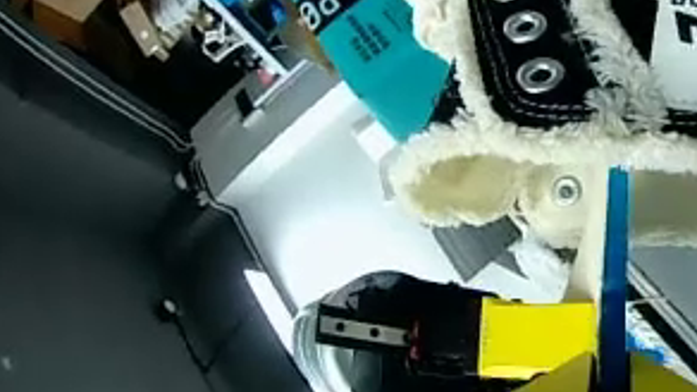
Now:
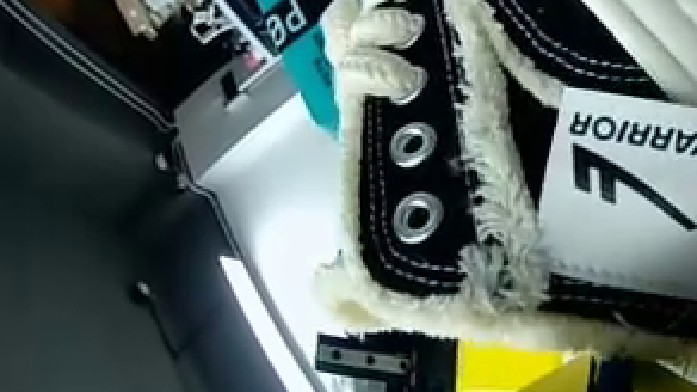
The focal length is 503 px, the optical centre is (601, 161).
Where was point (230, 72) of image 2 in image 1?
[244, 89]
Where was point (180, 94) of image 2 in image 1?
[195, 114]
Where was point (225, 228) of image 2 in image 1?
[248, 242]
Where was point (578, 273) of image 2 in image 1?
[687, 106]
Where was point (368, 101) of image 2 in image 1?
[473, 1]
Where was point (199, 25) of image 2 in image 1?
[210, 43]
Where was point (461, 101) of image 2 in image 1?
out of view
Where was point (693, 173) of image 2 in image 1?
out of view
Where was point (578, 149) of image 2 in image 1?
[680, 14]
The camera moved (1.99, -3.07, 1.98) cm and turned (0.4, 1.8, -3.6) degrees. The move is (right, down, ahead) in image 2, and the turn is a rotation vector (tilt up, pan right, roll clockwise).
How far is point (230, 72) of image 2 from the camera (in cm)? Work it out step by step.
Same point in image 1: (244, 89)
Lens distortion: too large to triangulate
Depth ≈ 269.5 cm
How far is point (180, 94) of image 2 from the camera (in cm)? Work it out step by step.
Same point in image 1: (195, 114)
Lens distortion: too large to triangulate
Depth ≈ 262.7 cm
